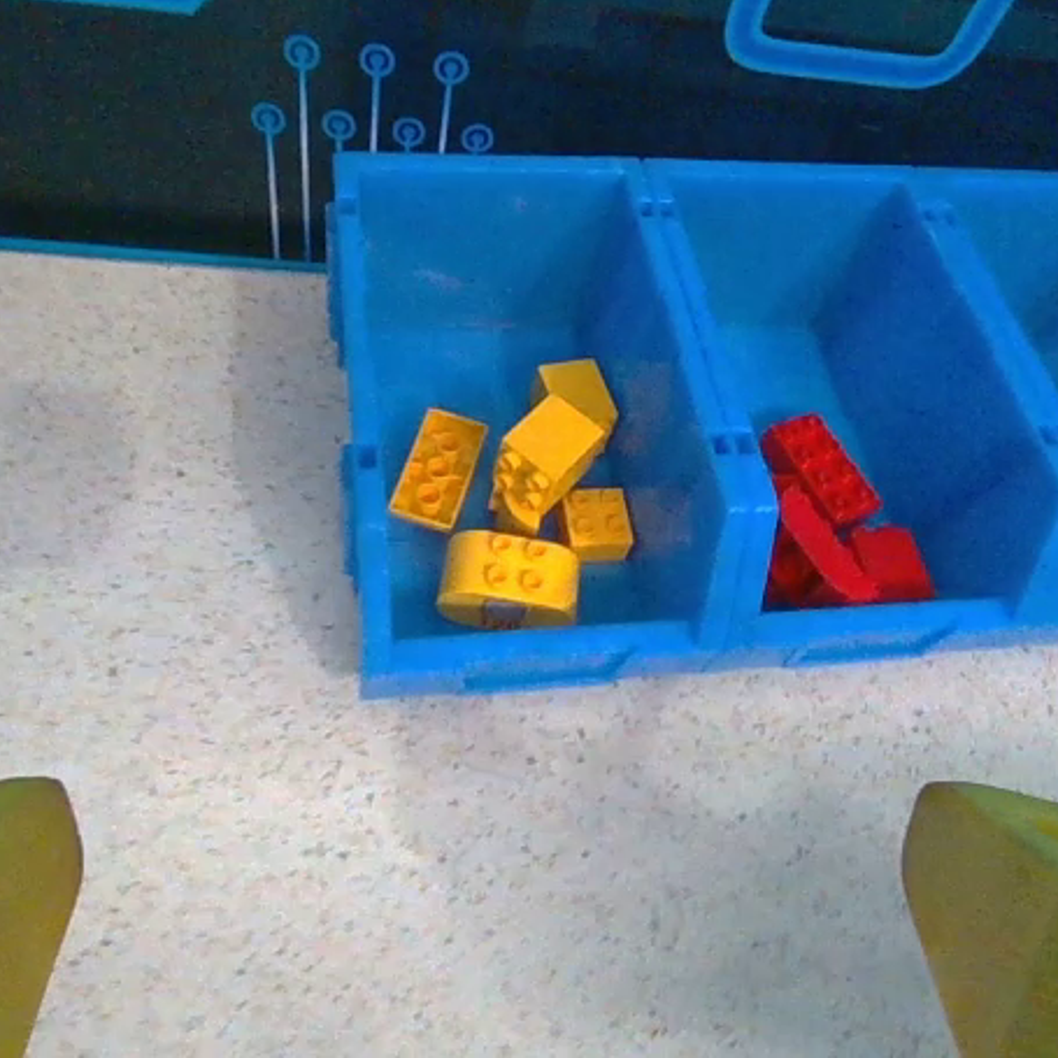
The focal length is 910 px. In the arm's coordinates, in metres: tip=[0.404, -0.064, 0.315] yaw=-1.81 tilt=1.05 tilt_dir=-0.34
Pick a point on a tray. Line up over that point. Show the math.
Tray: at (533, 652)
Spot straight below the gripper: (360, 1005)
Error right in the picture ≈ 0.059 m
Error up in the picture ≈ 0.126 m
Picture right, in the arm's axes = (cos(yaw), sin(yaw)) = (cos(-1.81), sin(-1.81)) = (-0.237, -0.972)
Picture up, in the arm's axes = (-sin(yaw), cos(yaw)) = (0.972, -0.237)
Move = error right · picture right + error up · picture up = 0.059 · (-0.237, -0.972) + 0.126 · (0.972, -0.237) = (0.108, -0.087) m
Target = tip + move = (0.404, -0.064) + (0.108, -0.087) = (0.512, -0.151) m
Distance to move = √(0.108² + (-0.087)²) = 0.139 m
Lined up already (within 0.02 m)? 0.139 ≥ 0.02, so no
